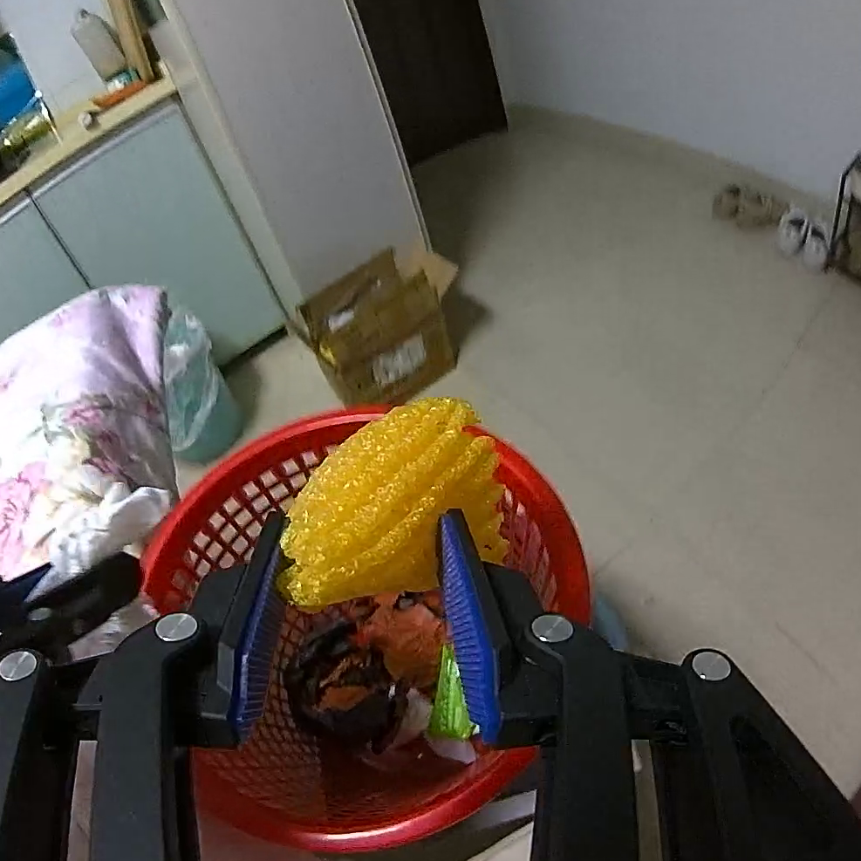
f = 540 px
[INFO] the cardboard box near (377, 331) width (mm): 302
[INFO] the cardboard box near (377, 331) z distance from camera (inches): 41.4
